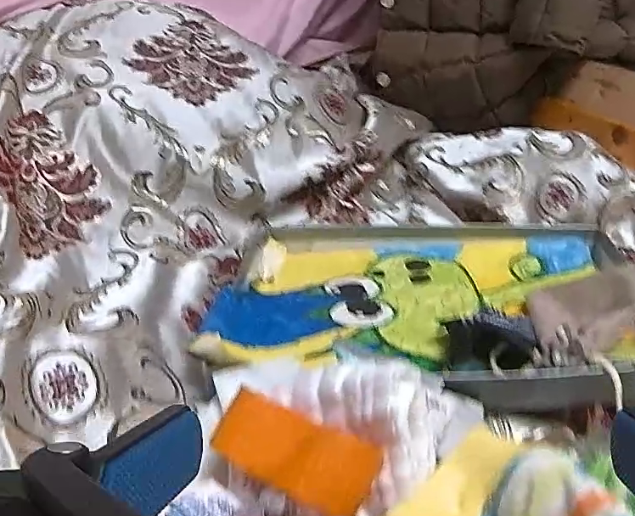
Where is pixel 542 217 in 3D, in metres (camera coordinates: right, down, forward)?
(0.262, -0.048, 0.713)

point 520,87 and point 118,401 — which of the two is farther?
point 520,87

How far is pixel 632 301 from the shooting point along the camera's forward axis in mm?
446

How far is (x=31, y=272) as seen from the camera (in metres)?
0.513

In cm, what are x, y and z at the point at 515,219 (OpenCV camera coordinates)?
(23.5, -4.6, 73.1)

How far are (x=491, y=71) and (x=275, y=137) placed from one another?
1.168ft

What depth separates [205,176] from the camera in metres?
0.690

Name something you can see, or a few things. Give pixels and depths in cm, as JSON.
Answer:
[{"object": "glossy patterned quilt", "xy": [1, 217], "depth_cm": 51.6}, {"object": "shallow grey tray", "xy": [570, 376], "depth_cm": 39.9}]

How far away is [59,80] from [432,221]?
18.75 inches

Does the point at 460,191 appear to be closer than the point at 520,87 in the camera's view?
Yes

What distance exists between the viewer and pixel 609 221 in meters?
0.675

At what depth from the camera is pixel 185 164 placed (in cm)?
68.1

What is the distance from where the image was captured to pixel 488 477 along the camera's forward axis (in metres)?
0.290

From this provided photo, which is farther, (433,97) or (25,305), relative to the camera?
(433,97)

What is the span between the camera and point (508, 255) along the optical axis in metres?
0.619

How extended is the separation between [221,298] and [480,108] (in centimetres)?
57.6

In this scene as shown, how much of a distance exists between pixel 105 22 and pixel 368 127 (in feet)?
1.299

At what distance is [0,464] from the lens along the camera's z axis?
309mm
